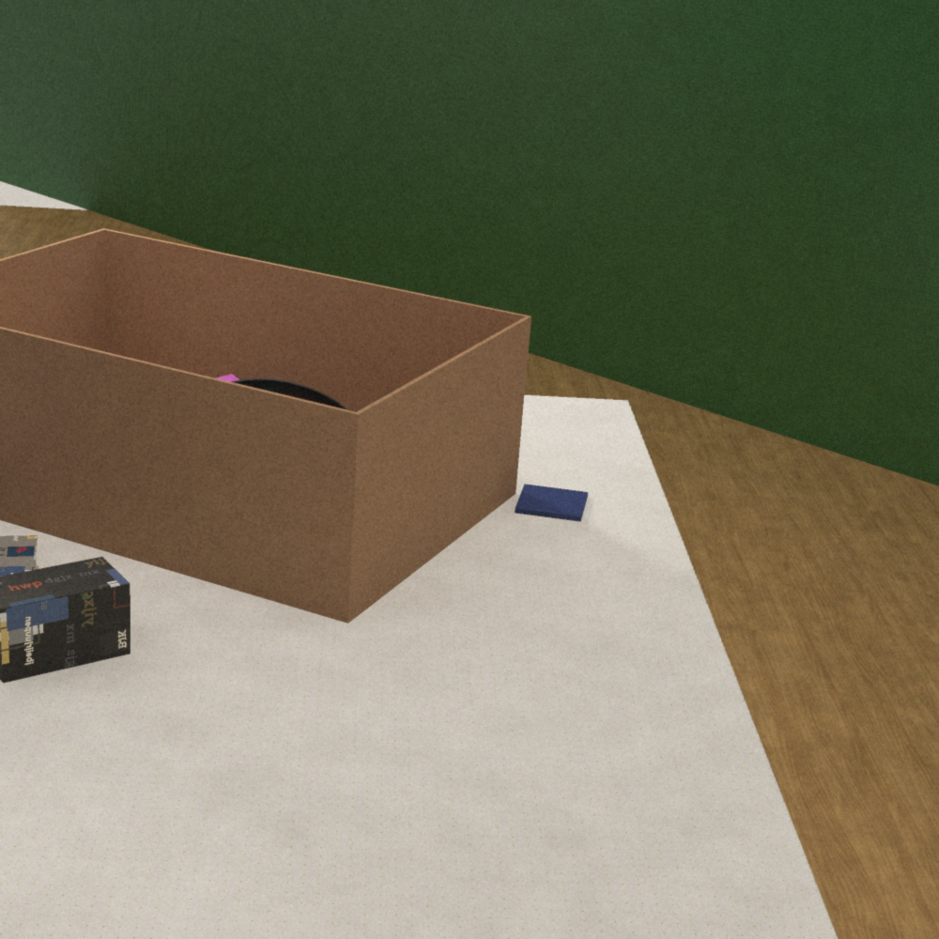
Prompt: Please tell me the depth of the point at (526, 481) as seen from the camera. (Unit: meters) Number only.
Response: 2.03

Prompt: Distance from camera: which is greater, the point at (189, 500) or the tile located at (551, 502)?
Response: tile located at (551, 502)

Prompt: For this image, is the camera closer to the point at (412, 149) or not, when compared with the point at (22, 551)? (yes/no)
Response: No

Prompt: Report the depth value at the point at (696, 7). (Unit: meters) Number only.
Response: 4.47

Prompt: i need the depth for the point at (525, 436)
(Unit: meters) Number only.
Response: 2.17

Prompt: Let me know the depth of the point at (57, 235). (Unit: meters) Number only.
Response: 6.05

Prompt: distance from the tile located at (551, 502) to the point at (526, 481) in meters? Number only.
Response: 0.08

